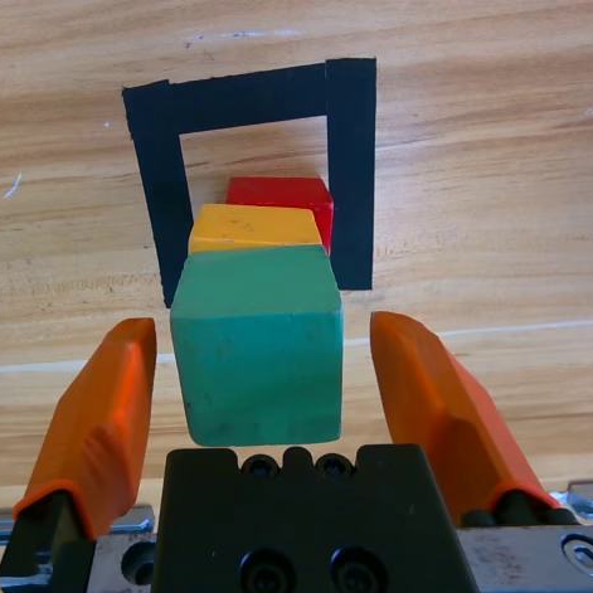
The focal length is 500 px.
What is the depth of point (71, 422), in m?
0.097
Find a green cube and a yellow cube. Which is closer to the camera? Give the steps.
Green cube: pixel (257, 314), depth ≈ 11.1 cm
Yellow cube: pixel (224, 227), depth ≈ 15.4 cm
Comparison: 11.1 < 15.4
Answer: green cube
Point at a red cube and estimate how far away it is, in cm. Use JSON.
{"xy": [307, 194], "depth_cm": 19.4}
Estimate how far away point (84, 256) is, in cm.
23.8
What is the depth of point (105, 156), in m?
0.215
